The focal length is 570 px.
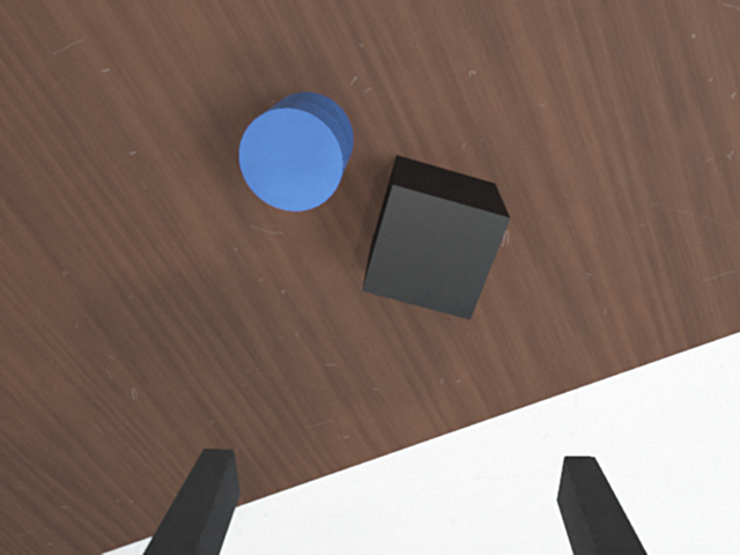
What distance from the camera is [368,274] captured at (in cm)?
19.8

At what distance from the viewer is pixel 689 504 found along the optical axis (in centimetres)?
28.8

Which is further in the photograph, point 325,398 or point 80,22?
point 325,398

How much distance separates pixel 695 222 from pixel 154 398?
0.830 feet

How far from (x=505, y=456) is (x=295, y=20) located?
21.8cm

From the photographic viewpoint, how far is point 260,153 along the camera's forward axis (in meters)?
0.186

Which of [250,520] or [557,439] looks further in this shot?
[250,520]

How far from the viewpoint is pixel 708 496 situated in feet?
0.936

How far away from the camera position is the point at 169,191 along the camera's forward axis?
233 mm

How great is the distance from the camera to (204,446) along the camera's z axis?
291 millimetres

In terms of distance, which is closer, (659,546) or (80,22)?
(80,22)

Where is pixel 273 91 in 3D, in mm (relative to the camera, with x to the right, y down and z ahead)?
(-36, -69, 213)

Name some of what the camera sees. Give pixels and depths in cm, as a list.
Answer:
- cylinder (297,152): 18.5 cm
- block (435,238): 19.0 cm

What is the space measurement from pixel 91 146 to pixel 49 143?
17mm

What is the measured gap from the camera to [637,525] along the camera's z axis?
29.7cm

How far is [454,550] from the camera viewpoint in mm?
314

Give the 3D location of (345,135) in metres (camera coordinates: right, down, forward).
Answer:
(-0.009, -0.049, 0.198)

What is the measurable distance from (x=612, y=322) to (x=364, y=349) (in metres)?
0.109
